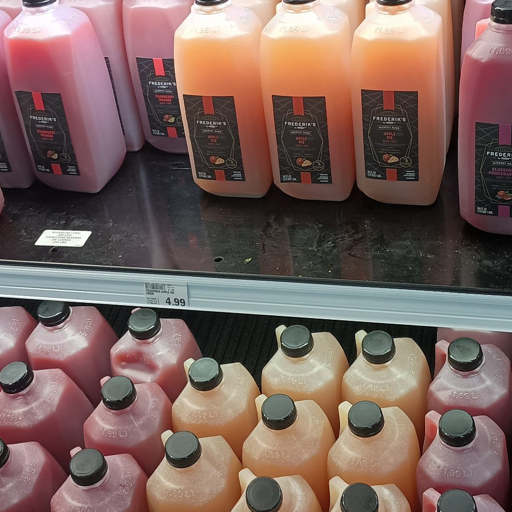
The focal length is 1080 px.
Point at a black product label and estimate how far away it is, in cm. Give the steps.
Location: (506, 170)
Edges: (506, 123), (506, 217)
Size in the image = 217 − 123 = 94 px
True size ≈ 9.8 cm
Depth = focal length × true size / size in the image = 1080 × 9.8 / 94 = 112.6 cm
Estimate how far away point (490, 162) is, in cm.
113.5
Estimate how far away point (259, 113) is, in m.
1.249
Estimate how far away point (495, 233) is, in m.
1.179
